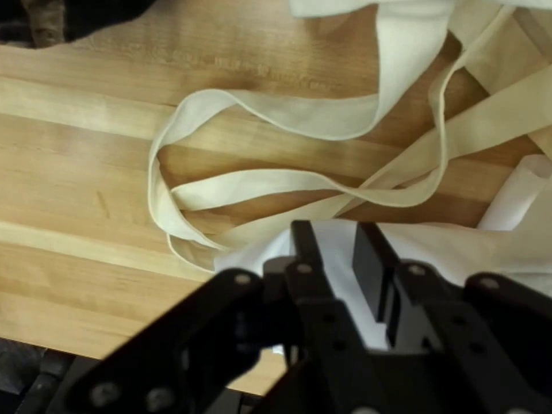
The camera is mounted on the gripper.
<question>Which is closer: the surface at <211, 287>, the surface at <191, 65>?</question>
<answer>surface at <211, 287></answer>
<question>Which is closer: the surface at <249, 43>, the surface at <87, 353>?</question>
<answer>surface at <249, 43></answer>
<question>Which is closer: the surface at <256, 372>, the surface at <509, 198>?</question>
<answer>surface at <509, 198></answer>
